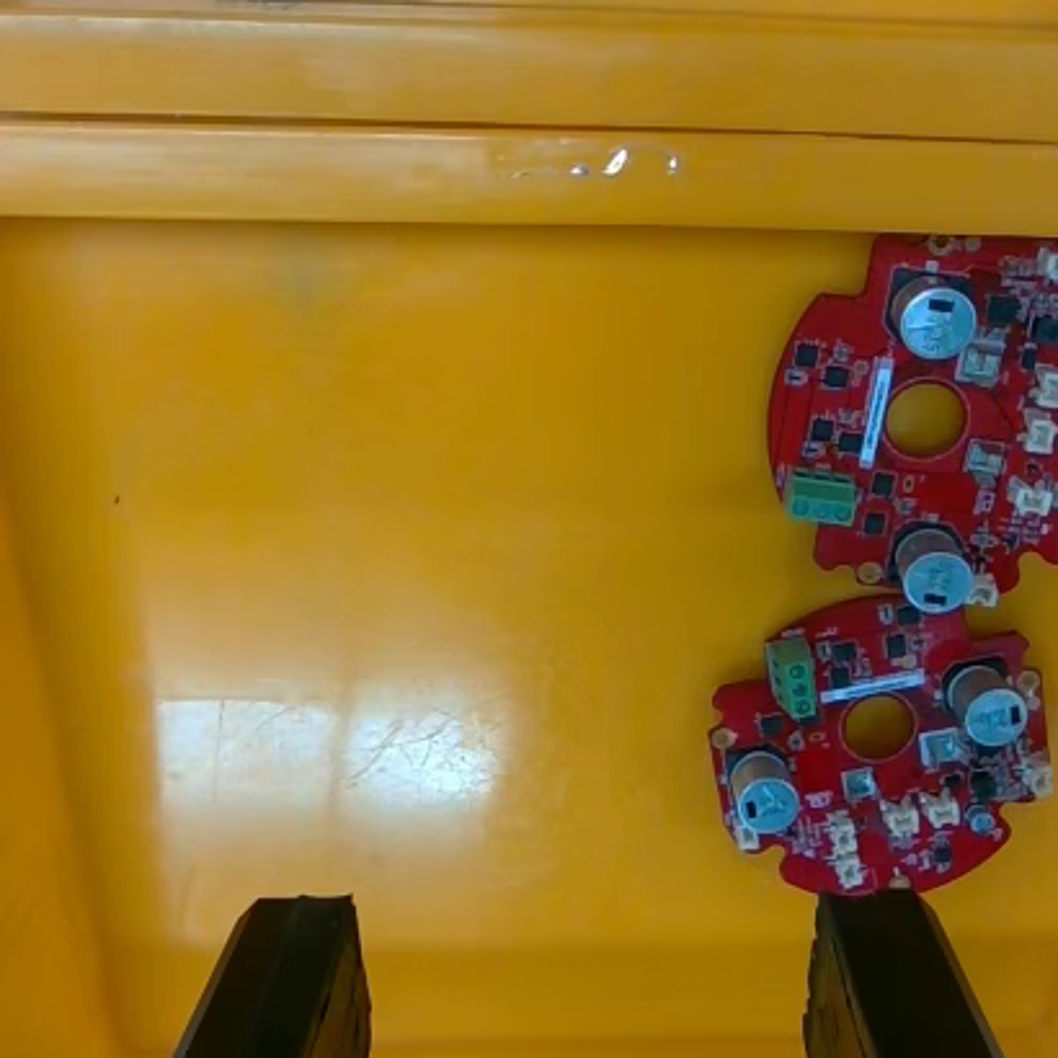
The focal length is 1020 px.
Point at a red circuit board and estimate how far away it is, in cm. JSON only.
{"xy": [935, 808], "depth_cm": 27.9}
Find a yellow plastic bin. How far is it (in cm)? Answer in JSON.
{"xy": [393, 439], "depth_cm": 25.0}
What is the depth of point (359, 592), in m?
0.265
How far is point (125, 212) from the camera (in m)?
0.166
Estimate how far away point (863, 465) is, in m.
0.250
